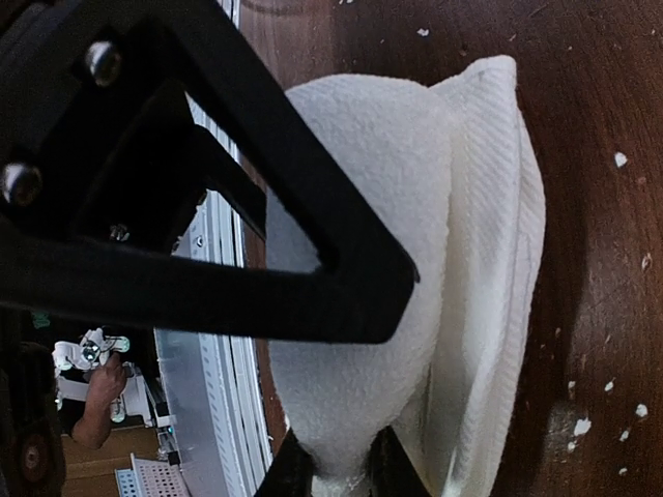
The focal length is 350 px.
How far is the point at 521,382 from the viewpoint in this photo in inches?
2.99

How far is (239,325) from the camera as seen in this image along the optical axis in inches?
1.93

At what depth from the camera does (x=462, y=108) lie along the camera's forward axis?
0.241 feet

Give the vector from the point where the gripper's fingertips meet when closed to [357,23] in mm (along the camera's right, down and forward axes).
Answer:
(7, -144, 30)

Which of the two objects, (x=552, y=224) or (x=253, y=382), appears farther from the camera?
(x=253, y=382)

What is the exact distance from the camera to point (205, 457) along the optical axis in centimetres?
35.8

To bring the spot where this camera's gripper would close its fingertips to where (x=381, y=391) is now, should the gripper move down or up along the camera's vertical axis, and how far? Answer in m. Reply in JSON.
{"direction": "up", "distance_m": 0.023}

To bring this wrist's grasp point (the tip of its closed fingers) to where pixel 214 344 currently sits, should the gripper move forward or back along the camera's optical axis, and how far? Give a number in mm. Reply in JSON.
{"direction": "forward", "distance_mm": 174}

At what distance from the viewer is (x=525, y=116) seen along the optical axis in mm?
73

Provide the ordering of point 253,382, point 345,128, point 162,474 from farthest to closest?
1. point 162,474
2. point 253,382
3. point 345,128

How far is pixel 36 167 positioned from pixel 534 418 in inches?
4.53

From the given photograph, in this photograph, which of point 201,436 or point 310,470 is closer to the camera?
point 310,470

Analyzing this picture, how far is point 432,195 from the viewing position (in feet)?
0.227

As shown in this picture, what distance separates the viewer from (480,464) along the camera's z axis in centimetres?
7.3

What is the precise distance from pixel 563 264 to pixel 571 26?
5.8 centimetres

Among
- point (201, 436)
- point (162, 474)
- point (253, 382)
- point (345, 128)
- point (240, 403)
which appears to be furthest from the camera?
point (162, 474)

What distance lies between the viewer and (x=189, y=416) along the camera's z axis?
16.01 inches

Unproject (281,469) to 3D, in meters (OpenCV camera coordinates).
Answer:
(-0.012, 0.049, 0.065)

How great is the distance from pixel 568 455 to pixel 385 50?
0.136 m

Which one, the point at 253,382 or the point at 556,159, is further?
the point at 253,382

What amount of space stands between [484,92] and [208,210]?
243mm

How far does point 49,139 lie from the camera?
38mm

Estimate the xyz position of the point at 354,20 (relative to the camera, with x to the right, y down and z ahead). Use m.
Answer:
(0.007, -0.092, 0.123)

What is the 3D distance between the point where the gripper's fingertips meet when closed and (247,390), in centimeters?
15.3

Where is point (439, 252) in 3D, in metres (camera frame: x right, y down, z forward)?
(0.021, 0.001, 0.071)

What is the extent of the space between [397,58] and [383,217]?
0.072 m

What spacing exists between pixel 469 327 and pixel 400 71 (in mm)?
83
